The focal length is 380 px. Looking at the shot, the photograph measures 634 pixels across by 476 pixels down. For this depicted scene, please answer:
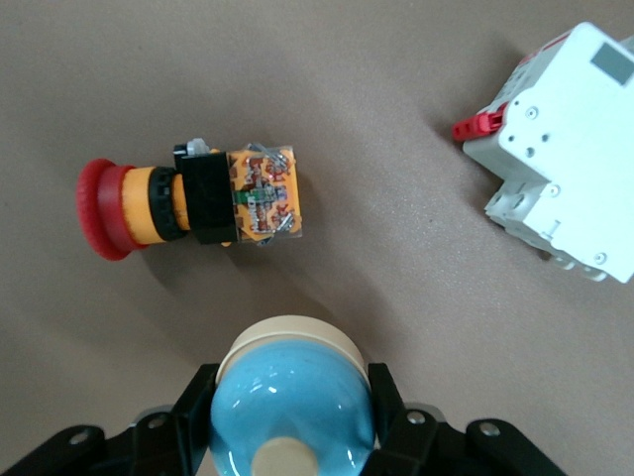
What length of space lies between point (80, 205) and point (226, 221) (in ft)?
0.16

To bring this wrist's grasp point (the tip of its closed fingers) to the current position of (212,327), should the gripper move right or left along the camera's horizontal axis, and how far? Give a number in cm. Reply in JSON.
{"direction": "left", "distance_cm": 3.7}

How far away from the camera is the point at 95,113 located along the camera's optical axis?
0.520ft

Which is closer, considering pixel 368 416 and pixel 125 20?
pixel 368 416

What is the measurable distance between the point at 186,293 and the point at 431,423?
0.372 ft

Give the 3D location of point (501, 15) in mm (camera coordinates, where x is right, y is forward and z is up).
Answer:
(71, 149, 88)

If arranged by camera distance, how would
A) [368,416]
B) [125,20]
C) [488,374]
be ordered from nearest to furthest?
1. [368,416]
2. [125,20]
3. [488,374]

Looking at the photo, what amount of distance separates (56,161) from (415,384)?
18.5 centimetres

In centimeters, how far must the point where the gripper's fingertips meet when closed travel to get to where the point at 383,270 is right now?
6.1

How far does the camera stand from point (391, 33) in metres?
0.15

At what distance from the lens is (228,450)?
120mm

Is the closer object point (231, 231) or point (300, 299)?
point (231, 231)

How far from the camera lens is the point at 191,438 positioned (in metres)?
0.12

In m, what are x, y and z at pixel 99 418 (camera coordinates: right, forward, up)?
(-0.105, 0.181, -0.086)

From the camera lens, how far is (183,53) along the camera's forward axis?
154 mm

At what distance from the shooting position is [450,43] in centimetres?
15.1

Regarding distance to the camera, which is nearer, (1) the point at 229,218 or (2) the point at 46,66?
(1) the point at 229,218

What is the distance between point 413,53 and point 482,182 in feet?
0.20

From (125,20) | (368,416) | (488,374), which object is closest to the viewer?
(368,416)

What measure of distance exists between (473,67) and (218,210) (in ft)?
0.38

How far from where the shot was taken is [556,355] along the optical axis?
17.0 cm

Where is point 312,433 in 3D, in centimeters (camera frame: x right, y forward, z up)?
(-0.2, 11.7, -6.0)

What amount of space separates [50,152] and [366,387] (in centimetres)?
16.1

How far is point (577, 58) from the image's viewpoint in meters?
0.12

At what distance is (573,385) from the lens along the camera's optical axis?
0.566 ft

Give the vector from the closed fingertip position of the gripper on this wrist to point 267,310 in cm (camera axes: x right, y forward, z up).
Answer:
(-1.2, 0.7, 2.8)

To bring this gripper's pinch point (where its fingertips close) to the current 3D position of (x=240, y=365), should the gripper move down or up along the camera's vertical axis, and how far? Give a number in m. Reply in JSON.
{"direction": "up", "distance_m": 0.018}
